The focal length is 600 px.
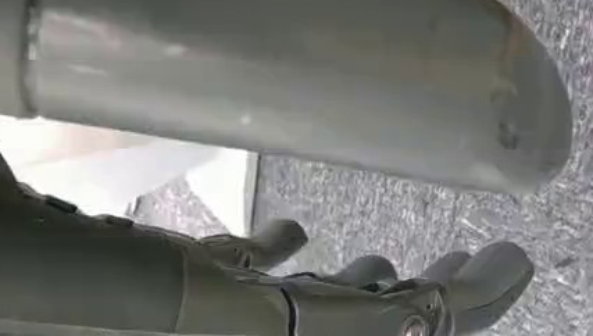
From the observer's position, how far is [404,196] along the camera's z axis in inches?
29.43

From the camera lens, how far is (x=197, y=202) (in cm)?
127.1

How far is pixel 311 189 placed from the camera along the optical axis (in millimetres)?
911

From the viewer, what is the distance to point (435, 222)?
0.709 meters

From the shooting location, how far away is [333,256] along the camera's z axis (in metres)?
0.894

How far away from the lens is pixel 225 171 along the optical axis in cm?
115.2

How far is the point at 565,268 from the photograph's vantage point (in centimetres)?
56.8
